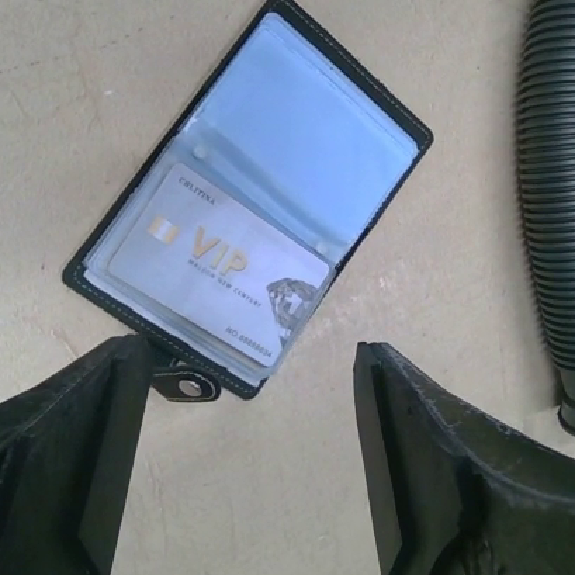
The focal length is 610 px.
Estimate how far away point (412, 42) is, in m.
0.300
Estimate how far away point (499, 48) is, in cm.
31.8
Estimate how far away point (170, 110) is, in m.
0.263
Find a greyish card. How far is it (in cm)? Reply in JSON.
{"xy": [208, 260], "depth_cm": 26.3}
